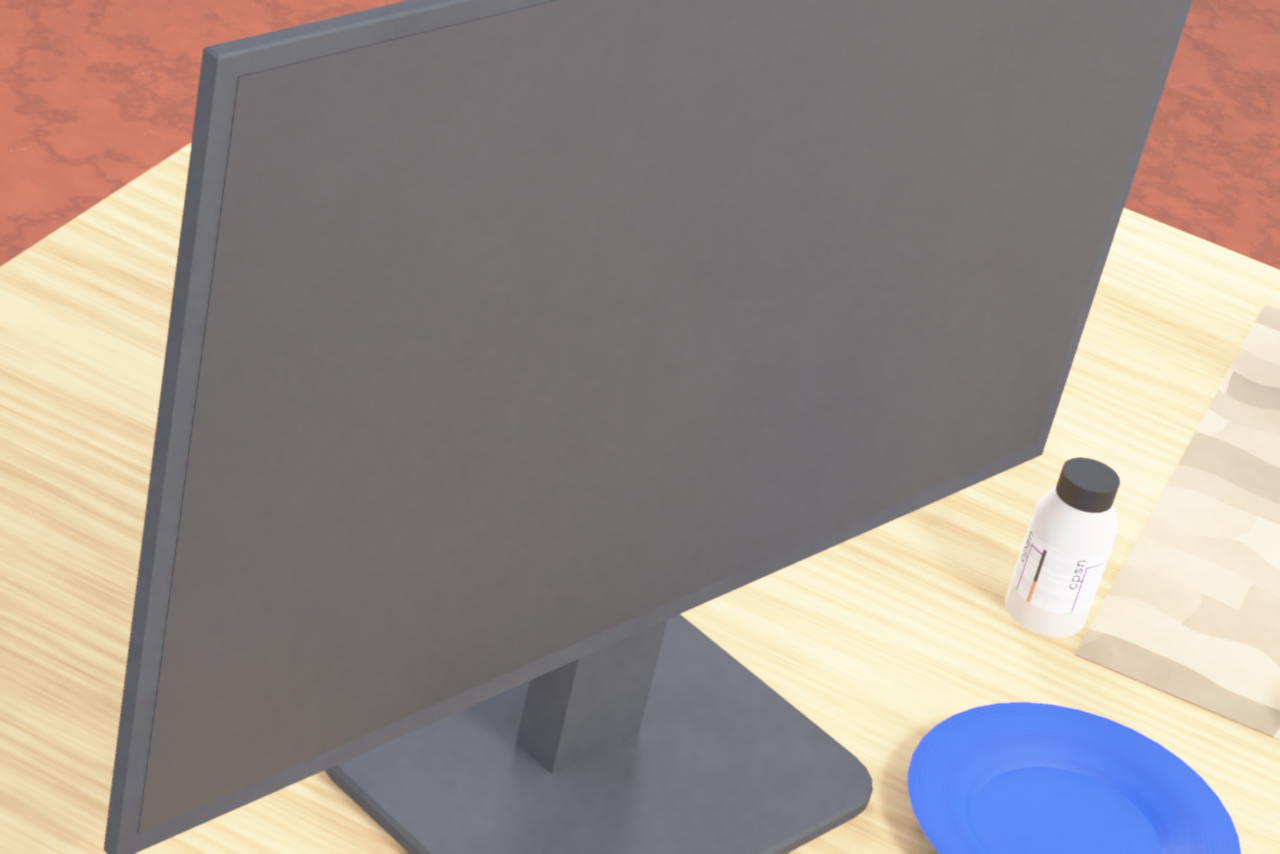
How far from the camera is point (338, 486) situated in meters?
1.09

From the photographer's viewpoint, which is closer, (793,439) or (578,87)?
(578,87)

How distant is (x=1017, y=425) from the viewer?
1.45 m

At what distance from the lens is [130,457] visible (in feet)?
4.88

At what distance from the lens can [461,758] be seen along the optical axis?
52.43 inches

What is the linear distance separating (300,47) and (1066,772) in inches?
24.78

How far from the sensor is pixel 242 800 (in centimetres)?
115.9

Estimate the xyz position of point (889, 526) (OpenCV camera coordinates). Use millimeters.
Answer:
(132, 53, 1566)

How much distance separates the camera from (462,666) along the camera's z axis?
3.991ft

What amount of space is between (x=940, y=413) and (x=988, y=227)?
0.10 m

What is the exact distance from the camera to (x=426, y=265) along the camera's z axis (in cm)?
105.9

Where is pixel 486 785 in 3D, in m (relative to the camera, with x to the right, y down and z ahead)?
(-0.069, 0.160, 1.320)

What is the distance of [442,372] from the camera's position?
1100 millimetres

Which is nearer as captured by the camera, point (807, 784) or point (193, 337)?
point (193, 337)

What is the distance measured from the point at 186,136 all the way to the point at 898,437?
184.3 cm

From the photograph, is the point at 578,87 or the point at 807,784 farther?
the point at 807,784

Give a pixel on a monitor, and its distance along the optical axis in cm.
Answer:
[590,388], 117.3 cm

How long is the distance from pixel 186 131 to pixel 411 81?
214.2 cm
